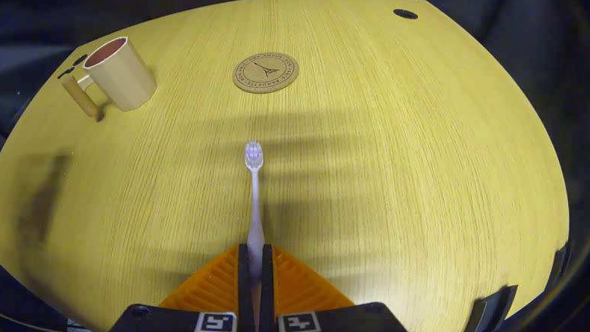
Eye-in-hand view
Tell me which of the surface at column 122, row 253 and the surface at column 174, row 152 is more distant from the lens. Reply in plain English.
Measured from the camera, the farther of the surface at column 122, row 253 and the surface at column 174, row 152 is the surface at column 174, row 152.

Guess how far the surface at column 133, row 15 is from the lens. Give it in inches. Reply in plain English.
From the viewpoint of this photo, the surface at column 133, row 15 is 16.2 inches away.

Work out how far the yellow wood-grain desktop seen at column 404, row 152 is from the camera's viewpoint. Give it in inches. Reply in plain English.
The camera depth at the yellow wood-grain desktop seen at column 404, row 152 is 9.2 inches.

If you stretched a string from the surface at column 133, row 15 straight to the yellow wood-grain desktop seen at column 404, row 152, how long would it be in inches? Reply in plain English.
The direct distance between the surface at column 133, row 15 and the yellow wood-grain desktop seen at column 404, row 152 works out to 27.3 inches.

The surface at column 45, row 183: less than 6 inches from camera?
no

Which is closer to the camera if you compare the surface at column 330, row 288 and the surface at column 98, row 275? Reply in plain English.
The surface at column 330, row 288 and the surface at column 98, row 275 differ in depth, and the closer of them is the surface at column 330, row 288.

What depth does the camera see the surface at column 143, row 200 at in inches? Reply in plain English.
Seen from the camera, the surface at column 143, row 200 lies at a depth of 8.7 inches.

